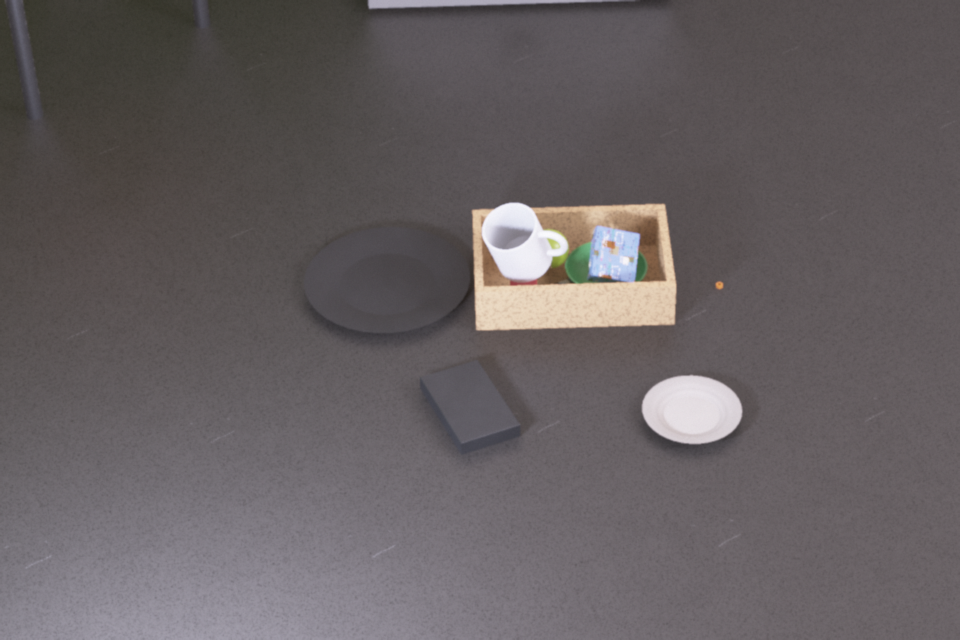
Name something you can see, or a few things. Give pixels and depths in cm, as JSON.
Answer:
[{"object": "box", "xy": [613, 256], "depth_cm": 339.8}, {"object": "mug", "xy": [520, 242], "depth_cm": 342.0}]

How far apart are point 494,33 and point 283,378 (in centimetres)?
96.4

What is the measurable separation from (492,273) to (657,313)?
0.279 metres

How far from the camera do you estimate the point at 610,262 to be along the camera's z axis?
11.134 feet

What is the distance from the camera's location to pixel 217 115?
381.8cm

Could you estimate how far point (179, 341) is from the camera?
3.375 meters

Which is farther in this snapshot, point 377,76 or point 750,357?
point 377,76

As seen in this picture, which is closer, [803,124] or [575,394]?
[575,394]

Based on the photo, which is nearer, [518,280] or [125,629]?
[125,629]

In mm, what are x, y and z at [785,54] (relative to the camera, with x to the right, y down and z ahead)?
(537, -467, 3923)

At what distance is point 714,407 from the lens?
3234 mm

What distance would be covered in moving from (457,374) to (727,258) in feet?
1.674

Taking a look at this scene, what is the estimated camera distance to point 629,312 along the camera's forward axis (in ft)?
11.037

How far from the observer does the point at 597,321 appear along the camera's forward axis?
132.85 inches

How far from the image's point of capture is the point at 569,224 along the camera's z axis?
3490 mm

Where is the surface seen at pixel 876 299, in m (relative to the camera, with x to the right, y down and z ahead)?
(0.607, -0.031, 3.416)

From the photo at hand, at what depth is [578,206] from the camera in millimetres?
3606

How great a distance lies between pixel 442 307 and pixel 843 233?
0.659m
